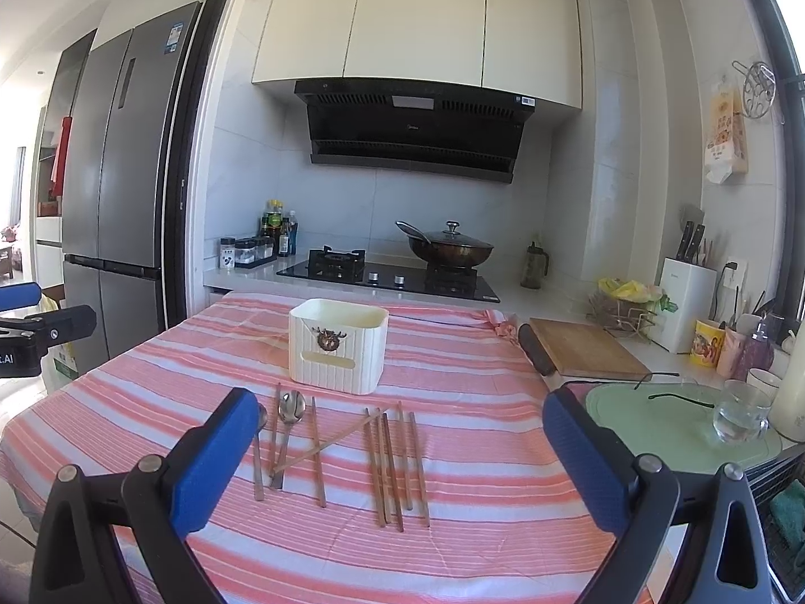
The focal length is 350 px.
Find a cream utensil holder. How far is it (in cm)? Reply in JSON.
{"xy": [337, 341], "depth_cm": 55.6}
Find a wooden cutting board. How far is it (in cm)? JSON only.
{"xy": [580, 351], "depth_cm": 65.5}
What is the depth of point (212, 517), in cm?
26.3
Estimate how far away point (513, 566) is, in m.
0.25
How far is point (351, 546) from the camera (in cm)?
26.8
